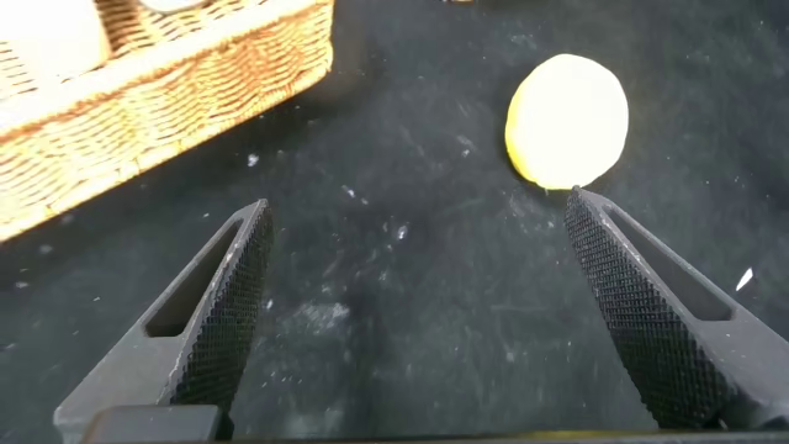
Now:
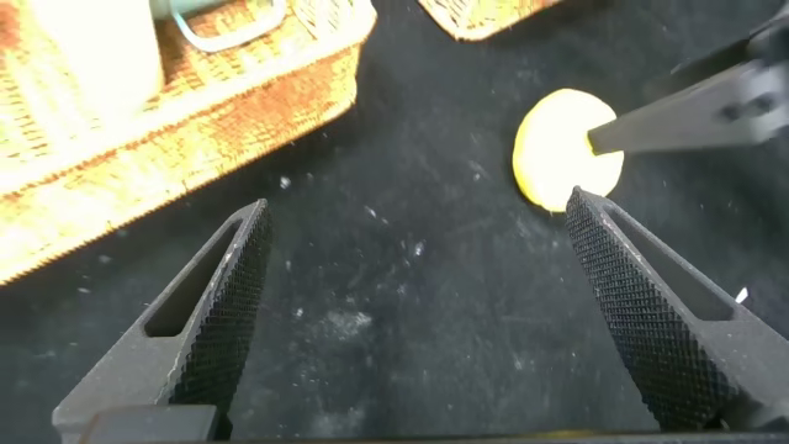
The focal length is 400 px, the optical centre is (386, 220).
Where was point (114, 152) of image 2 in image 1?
[35, 125]
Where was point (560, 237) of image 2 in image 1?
[556, 217]
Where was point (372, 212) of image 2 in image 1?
[351, 193]
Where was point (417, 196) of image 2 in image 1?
[400, 174]
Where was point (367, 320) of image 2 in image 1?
[345, 311]
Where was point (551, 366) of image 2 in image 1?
[545, 357]
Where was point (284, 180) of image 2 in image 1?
[252, 158]
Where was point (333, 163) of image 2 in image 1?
[307, 138]
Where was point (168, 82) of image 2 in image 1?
[115, 46]
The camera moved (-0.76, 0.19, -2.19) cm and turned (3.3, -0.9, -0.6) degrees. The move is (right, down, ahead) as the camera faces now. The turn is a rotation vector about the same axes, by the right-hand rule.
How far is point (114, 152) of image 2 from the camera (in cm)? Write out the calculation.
In image 1: (35, 125)
Lens distortion: small
Without the rotation = (35, 125) rotated by (-3.3, 0.9, 0.6) degrees = (51, 147)
Parallax in x = 51 − 114 = -63 px
Pixels from centre = 51 − 386 = -335 px
Depth = (focal length × move right − pixels from centre × move ahead) ÷ parallax = (400 × (-0.76) − (-335) × (-2.19)) ÷ (-63) = (-304 − 733.65) ÷ (-63) = -1037.65 ÷ (-63) = 16.5 cm
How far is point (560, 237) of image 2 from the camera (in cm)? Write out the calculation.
In image 1: (556, 217)
Lens distortion: small
Without the rotation = (556, 217) rotated by (-3.3, 0.9, 0.6) degrees = (564, 242)
Parallax in y = 242 − 237 = 5 px, too small to triangulate
Depth ≈ 26.3 cm
